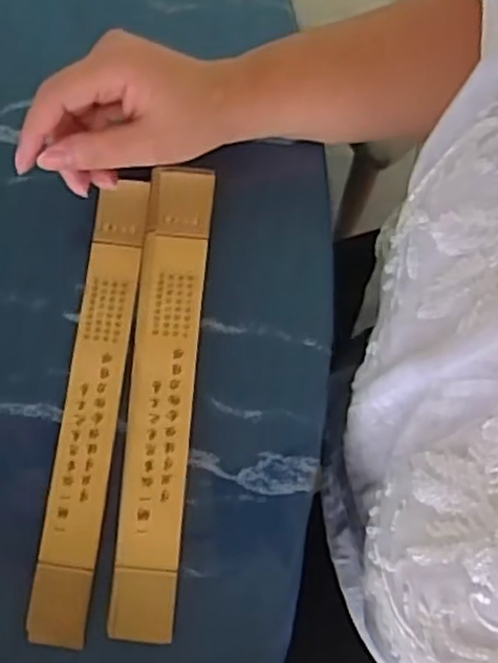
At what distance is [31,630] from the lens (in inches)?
15.47

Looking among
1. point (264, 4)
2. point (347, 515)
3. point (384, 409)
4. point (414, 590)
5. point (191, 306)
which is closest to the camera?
point (414, 590)

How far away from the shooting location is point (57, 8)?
1.634 feet

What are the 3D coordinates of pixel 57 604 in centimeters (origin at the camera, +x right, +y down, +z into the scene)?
(-10.5, 15.0, 39.9)

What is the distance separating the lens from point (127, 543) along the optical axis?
395 millimetres

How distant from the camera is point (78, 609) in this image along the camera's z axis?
399mm

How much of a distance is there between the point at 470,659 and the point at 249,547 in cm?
15.9

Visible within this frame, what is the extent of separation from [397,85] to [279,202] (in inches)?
3.57

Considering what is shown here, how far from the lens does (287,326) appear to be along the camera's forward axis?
44.7cm

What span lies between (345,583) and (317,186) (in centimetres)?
30.2

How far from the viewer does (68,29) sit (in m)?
0.50

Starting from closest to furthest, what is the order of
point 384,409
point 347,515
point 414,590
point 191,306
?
point 414,590 → point 384,409 → point 191,306 → point 347,515

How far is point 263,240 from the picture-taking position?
456mm

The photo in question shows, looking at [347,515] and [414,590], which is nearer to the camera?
[414,590]

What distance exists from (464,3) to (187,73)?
16.5 centimetres

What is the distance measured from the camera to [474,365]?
31.2cm

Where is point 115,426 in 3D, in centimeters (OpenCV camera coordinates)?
(-7.6, 5.4, 42.5)

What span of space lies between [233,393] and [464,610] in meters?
0.19

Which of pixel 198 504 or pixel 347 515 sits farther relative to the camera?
pixel 347 515

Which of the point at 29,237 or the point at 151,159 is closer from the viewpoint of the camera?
the point at 151,159

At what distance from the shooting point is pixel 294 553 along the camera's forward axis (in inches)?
16.58

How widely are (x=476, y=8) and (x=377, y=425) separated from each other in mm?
240

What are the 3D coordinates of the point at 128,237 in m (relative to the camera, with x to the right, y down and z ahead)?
(-0.072, -0.056, 0.455)
